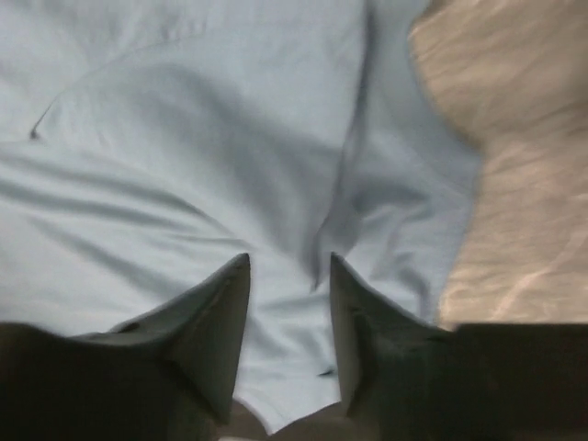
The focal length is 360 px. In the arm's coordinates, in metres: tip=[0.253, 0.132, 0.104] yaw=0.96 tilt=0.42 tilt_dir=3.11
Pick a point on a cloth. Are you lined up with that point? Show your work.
Cloth: pixel (180, 137)
Going straight down, the gripper lands at: (329, 176)
Gap right in the image ~ -0.099 m
Gap up in the image ~ 0.019 m
Image right, in the arm's axes = (cos(yaw), sin(yaw)) = (cos(0.96), sin(0.96)) = (0.574, 0.819)
Image up, in the arm's axes = (-sin(yaw), cos(yaw)) = (-0.819, 0.574)
Move = gap right * image right + gap up * image up = -0.099 * (0.574, 0.819) + 0.019 * (-0.819, 0.574) = (-0.072, -0.070) m
New position = tip + move = (0.253, 0.132) + (-0.072, -0.070) = (0.181, 0.062) m
Length of the move = sqrt((-0.072)**2 + (-0.070)**2) = 0.100 m
Lined up (within 0.02 m)? 0.100 >= 0.02, so no
